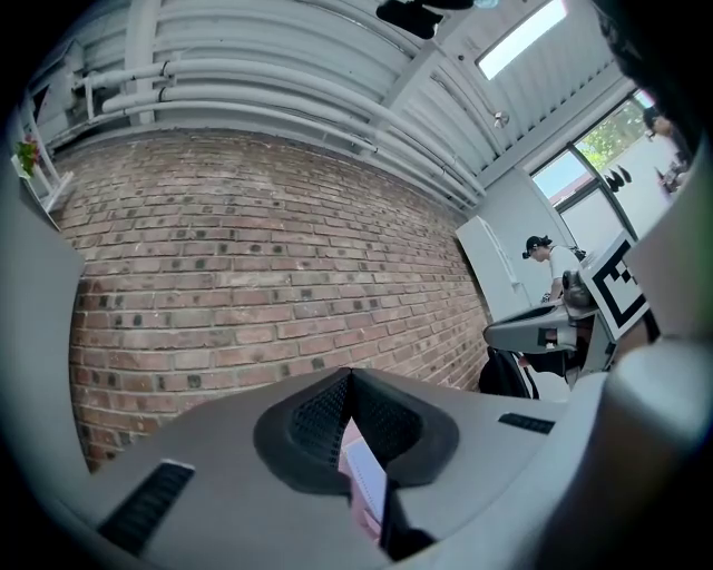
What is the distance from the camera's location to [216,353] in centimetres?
37.1

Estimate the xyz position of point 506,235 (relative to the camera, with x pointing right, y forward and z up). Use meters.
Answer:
(2.077, 1.783, 0.702)

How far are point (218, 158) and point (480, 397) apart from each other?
114.0cm

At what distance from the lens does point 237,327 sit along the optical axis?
42.6cm

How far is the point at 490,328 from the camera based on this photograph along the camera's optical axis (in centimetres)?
16.3

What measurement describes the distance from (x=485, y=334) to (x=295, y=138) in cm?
147.3

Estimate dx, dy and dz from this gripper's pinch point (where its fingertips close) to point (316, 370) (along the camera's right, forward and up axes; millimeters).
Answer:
(-125, 383, -211)

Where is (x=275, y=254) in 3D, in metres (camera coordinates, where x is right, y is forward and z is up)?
(-0.283, 0.570, 0.117)

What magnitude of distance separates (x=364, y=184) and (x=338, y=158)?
29.9 centimetres

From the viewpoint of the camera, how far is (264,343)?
1.471ft

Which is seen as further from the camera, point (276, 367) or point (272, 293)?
point (272, 293)

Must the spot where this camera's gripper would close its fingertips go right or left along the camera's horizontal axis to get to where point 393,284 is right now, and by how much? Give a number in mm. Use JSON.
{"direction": "right", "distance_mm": 186}

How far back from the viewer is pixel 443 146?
1480mm

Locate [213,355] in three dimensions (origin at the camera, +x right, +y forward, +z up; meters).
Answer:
(-0.387, 0.364, -0.190)

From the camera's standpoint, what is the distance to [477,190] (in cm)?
172.8

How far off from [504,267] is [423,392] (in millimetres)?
1578

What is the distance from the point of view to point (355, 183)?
102.1 centimetres

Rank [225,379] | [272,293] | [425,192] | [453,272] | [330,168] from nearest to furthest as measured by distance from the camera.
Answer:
1. [225,379]
2. [272,293]
3. [330,168]
4. [453,272]
5. [425,192]

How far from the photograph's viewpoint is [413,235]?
1.106 meters

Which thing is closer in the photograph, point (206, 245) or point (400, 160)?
point (206, 245)

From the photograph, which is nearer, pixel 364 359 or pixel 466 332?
pixel 364 359

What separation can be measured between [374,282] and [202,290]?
652 millimetres

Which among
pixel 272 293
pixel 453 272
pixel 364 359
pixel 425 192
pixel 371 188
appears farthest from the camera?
pixel 425 192

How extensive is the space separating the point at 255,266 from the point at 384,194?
1053 mm

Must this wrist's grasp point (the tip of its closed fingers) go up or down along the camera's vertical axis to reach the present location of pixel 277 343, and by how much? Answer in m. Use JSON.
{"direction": "down", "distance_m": 0.117}

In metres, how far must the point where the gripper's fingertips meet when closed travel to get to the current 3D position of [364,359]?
0.522

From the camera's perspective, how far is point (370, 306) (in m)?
0.687
